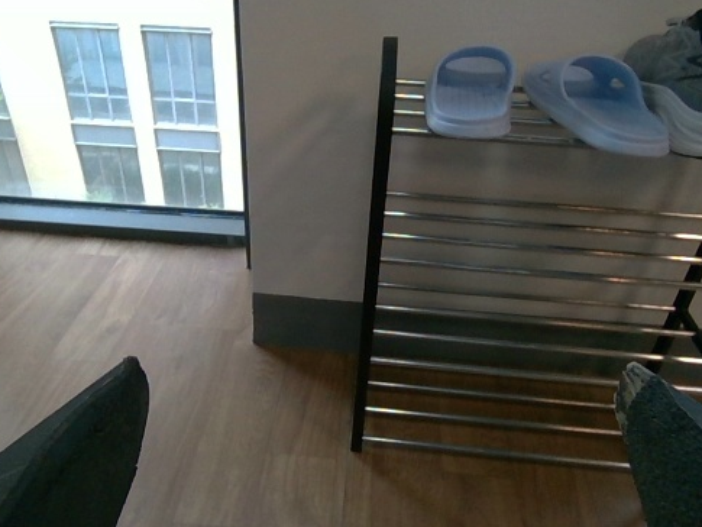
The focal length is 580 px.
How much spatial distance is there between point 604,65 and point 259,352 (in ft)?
2.29

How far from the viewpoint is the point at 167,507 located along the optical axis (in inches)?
30.26

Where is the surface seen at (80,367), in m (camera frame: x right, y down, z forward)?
(-0.473, 0.181, 0.988)

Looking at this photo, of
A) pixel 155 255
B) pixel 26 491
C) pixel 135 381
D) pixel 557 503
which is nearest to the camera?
pixel 26 491

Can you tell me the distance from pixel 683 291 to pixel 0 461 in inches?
41.66

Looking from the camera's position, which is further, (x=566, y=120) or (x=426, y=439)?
(x=426, y=439)

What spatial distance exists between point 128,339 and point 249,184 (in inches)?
15.40

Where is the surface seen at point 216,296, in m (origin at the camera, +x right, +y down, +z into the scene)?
(-0.274, 0.066, 1.165)

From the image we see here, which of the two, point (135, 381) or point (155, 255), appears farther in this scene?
point (155, 255)

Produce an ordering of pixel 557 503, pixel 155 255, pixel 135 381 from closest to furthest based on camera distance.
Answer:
pixel 135 381, pixel 557 503, pixel 155 255

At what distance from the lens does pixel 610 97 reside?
2.050 feet

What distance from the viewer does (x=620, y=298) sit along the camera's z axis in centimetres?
98.3

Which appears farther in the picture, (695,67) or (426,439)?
(426,439)

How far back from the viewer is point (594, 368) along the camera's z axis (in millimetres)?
969

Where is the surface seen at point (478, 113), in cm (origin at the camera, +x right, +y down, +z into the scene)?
(13.2, -15.5, 60.3)

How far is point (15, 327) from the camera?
107.0 cm

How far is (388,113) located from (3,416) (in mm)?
767

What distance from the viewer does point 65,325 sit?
42.38 inches

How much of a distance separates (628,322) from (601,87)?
20.23 inches

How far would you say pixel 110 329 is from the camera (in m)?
1.07

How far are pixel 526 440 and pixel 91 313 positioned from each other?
0.82 meters

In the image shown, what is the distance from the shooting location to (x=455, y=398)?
3.074ft

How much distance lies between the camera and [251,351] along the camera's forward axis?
3.377 feet
